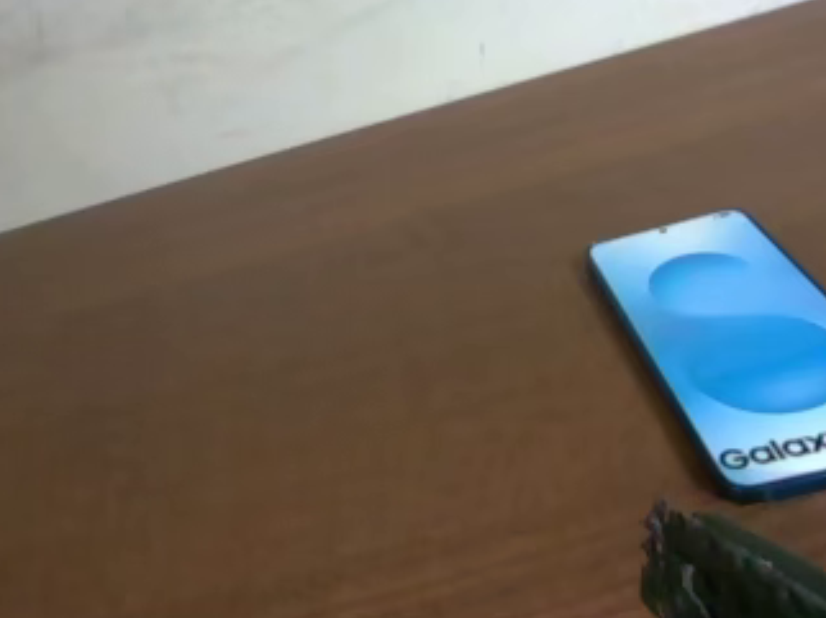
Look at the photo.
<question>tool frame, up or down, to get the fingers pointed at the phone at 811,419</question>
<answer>down</answer>
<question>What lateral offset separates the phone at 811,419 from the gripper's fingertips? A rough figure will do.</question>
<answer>right 7 inches</answer>
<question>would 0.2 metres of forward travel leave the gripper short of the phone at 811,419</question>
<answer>no</answer>
